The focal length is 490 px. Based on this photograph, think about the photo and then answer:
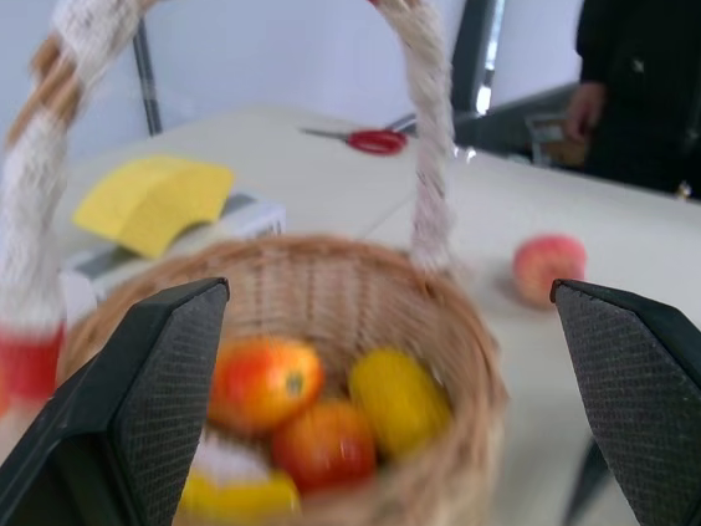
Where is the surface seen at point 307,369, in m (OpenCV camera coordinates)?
(-0.022, 0.056, 0.257)

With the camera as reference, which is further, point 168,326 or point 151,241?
point 151,241

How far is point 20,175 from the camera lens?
12.3cm

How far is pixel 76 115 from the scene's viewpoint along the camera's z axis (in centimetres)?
12.6

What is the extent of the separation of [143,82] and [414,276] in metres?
0.79

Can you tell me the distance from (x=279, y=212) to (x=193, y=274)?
0.22 metres

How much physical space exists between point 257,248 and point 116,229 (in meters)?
0.17

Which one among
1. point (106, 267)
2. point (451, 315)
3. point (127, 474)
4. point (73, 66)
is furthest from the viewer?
point (106, 267)

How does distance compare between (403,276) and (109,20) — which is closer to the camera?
(109,20)

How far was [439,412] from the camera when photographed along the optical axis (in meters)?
0.24

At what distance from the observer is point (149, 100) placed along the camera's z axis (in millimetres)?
873

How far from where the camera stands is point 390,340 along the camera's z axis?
0.28m

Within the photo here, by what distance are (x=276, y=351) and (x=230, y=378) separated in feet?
0.09

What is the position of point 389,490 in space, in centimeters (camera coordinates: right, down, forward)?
(1.2, 6.8, 14.6)

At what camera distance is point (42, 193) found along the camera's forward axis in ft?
0.42

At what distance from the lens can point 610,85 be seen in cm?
84.0

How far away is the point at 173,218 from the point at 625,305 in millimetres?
377

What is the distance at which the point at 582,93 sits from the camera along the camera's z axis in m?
0.87

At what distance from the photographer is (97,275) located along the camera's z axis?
38.4 cm

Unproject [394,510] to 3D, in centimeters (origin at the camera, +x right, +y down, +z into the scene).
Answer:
(1.3, 7.2, 14.2)

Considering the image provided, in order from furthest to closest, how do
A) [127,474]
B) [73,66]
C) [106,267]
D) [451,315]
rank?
[106,267] → [451,315] → [73,66] → [127,474]

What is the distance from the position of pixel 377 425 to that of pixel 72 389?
199 millimetres
